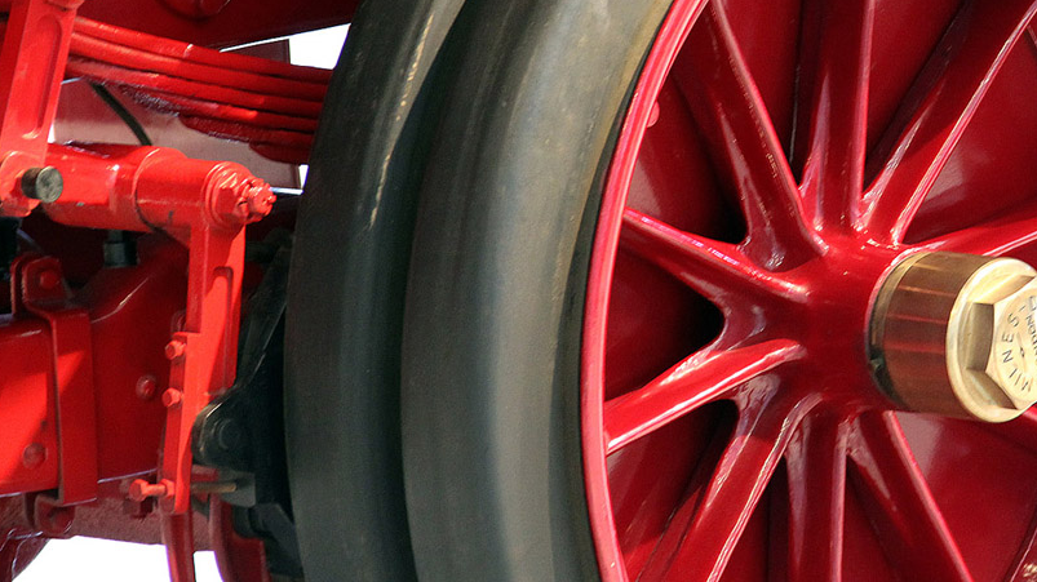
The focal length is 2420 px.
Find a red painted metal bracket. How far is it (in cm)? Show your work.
Position in the image: (209, 278)
Edges: (154, 149), (186, 509)
Span in pixels = √((186 − 154)² + (509 − 149)²) = 361 px
Real span ≈ 26.2 cm
Depth = focal length × real span ÷ span in pixels = 2420 × 26.2 ÷ 361 = 175.6 cm
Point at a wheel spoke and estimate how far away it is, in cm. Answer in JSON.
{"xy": [840, 45], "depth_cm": 199.0}
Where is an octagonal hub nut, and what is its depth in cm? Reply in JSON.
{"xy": [967, 337], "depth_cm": 184.2}
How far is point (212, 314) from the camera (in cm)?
175.5
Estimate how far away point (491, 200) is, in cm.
162.2
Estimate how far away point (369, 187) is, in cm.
168.2
